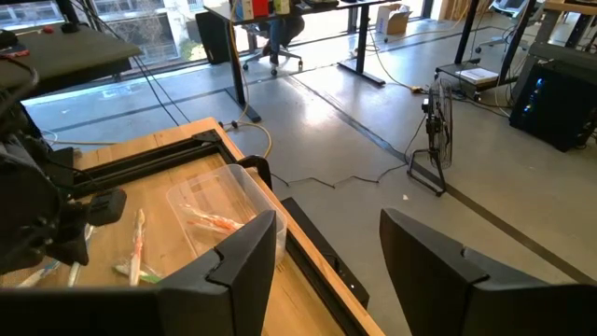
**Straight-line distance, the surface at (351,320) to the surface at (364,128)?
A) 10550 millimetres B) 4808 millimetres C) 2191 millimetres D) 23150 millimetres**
C) 2191 millimetres

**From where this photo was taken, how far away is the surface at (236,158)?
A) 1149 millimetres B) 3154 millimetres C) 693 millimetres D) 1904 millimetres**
C) 693 millimetres

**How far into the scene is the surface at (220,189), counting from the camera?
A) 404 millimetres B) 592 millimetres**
B) 592 millimetres

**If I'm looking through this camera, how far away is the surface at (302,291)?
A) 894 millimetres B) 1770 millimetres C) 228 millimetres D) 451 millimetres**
D) 451 millimetres

